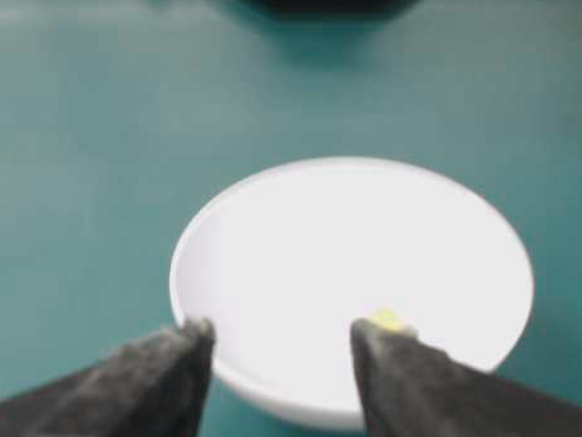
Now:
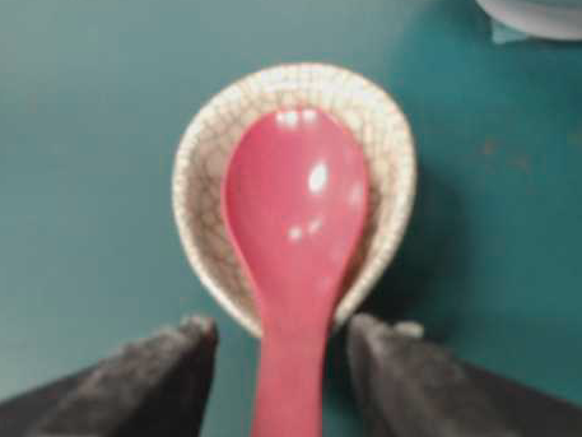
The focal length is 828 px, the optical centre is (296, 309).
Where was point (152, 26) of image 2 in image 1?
[37, 377]
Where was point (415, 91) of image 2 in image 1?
out of view
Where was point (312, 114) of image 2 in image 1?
out of view
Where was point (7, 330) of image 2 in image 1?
out of view
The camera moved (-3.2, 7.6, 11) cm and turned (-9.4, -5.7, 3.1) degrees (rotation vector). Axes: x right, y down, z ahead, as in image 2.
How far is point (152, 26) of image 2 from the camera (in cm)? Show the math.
In image 1: (37, 377)
Lens distortion: small
Without the rotation = (37, 377) rotated by (9.4, 5.7, -3.1) degrees = (126, 252)
Disparity in y = 252 − 26 = 226 px
Pixels from centre = 252 − 309 = -57 px
Depth = (focal length × move down − pixels from centre × move ahead) / disparity = (828 × 7.6 − (-57) × 11) / 226 = (6292.8 − (-627)) / 226 = 6919.8 / 226 = 30.6 cm
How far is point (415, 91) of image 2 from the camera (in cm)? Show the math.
In image 1: out of view, so can't triangulate
Depth ≈ 26.6 cm
